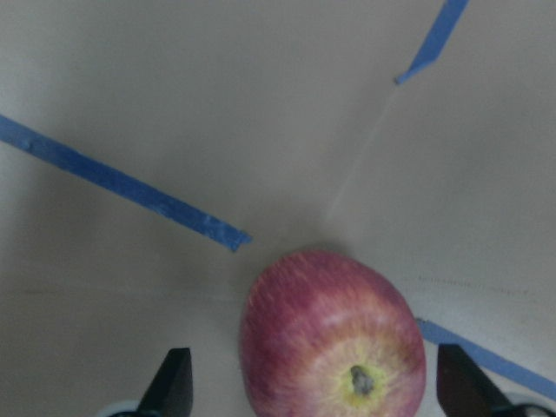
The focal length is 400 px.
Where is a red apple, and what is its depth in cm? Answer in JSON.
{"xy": [331, 343], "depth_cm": 13.7}
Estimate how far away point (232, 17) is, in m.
0.17
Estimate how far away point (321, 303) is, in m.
0.14
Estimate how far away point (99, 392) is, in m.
0.20
